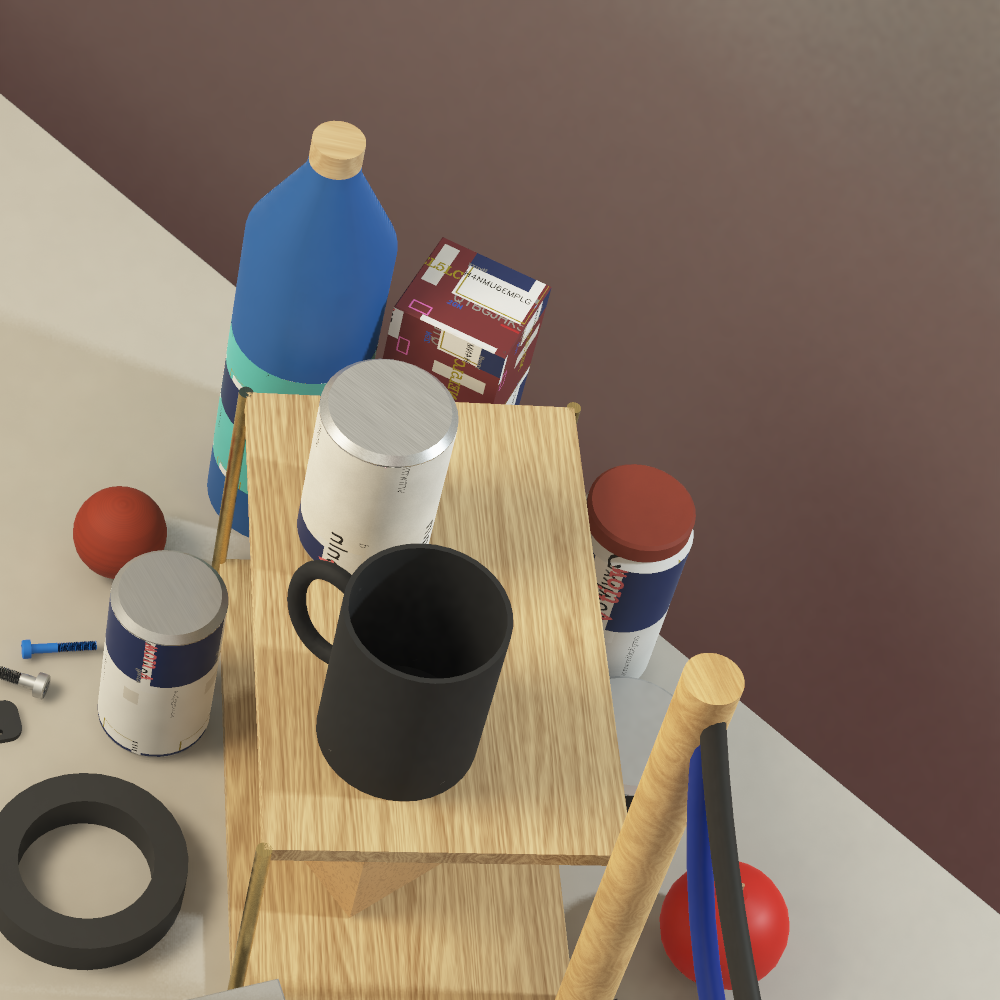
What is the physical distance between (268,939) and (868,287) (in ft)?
2.130

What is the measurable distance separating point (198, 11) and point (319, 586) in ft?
2.896

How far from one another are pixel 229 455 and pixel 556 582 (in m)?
0.222

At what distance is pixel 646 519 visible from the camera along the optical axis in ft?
5.429

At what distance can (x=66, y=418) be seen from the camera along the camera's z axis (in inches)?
71.49

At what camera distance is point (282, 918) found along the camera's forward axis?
5.271ft

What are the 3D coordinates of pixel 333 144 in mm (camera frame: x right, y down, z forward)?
(-92, -195, 1568)

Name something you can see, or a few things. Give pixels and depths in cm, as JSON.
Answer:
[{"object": "mug", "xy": [415, 635], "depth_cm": 150.6}, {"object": "jar", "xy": [637, 557], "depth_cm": 164.8}]

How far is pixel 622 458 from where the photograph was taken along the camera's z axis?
7.335 ft

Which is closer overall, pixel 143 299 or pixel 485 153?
pixel 143 299

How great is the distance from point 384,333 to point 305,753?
3.017ft

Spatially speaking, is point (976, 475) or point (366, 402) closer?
point (366, 402)

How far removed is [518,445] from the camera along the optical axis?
164.4 centimetres

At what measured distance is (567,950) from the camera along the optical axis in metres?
1.626

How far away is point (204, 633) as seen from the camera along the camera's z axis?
1585 mm

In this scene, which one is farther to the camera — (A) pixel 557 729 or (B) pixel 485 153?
(B) pixel 485 153

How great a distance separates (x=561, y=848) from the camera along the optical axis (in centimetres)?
147.9

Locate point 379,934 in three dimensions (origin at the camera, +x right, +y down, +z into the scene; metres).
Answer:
(-0.068, 0.246, 1.611)
